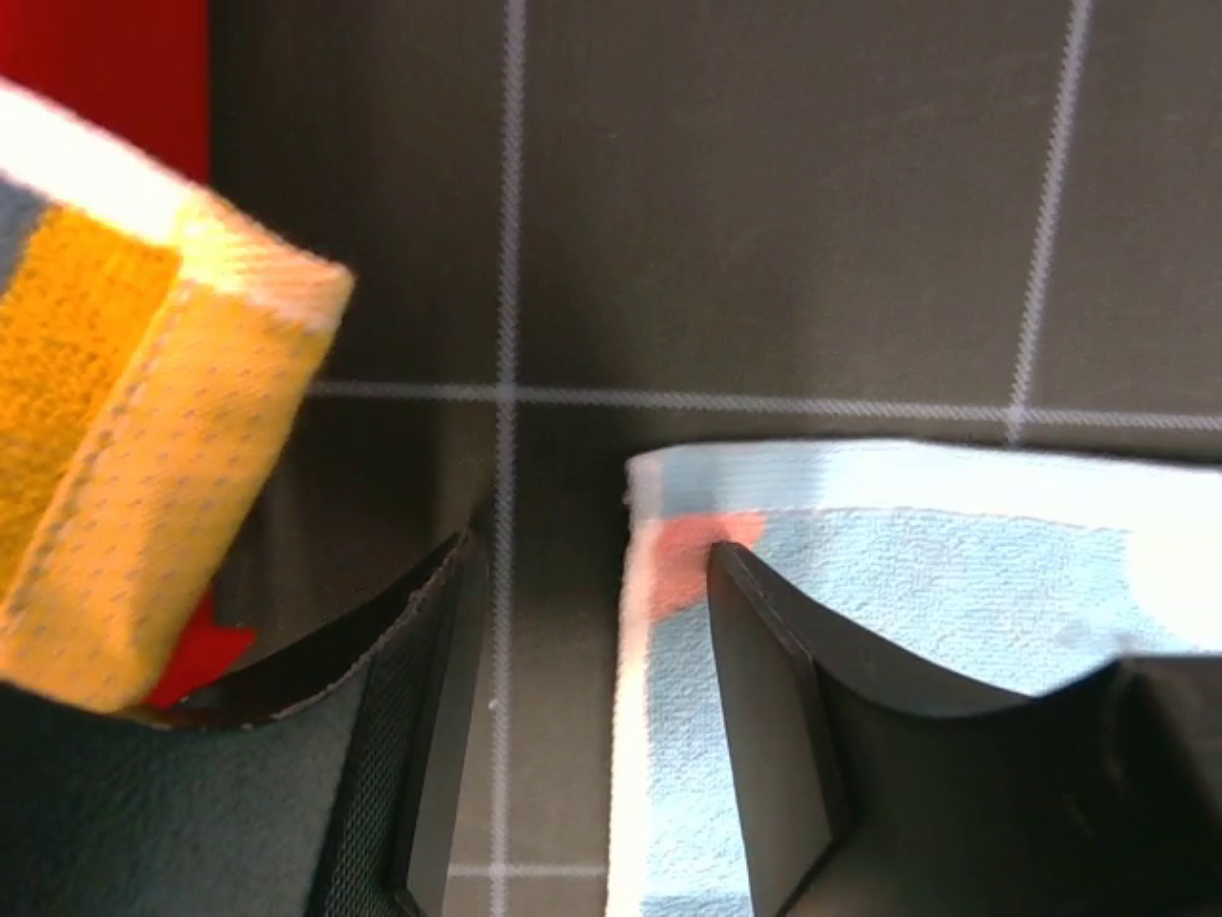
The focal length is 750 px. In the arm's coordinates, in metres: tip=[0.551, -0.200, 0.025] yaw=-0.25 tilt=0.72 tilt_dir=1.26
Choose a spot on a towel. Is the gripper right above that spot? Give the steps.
Towel: at (1020, 568)
Spot straight below the gripper: (594, 548)
Error right in the image: about 0.091 m
Error up in the image: about -0.007 m
Image right, in the arm's axes = (cos(yaw), sin(yaw)) = (cos(-0.25), sin(-0.25)) = (0.969, -0.247)
Image up, in the arm's axes = (-sin(yaw), cos(yaw)) = (0.247, 0.969)
Move = error right * image right + error up * image up = 0.091 * (0.969, -0.247) + (-0.007) * (0.247, 0.969) = (0.086, -0.029) m
Target = tip + move = (0.551, -0.200) + (0.086, -0.029) = (0.637, -0.229) m
Length of the move = sqrt(0.086^2 + (-0.029)^2) = 0.091 m
Lined up (within 0.02 m)? 0.091 >= 0.02, so no
